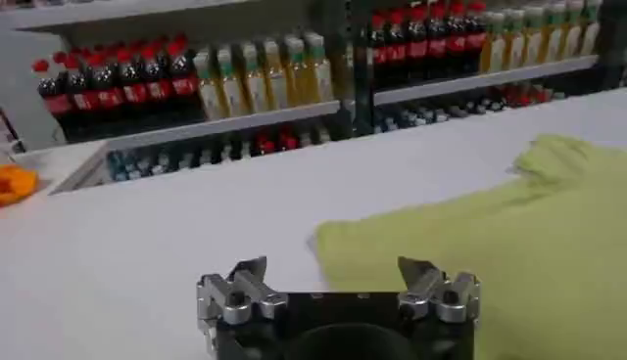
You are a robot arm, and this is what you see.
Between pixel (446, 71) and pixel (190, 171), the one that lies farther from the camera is pixel (446, 71).
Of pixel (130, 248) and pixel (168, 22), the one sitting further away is pixel (168, 22).
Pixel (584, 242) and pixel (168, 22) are 1338 mm apart.
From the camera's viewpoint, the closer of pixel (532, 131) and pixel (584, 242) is pixel (584, 242).
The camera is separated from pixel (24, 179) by 556 mm.
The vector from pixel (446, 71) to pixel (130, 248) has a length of 1110 mm.
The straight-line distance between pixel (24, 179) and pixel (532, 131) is 869 mm.
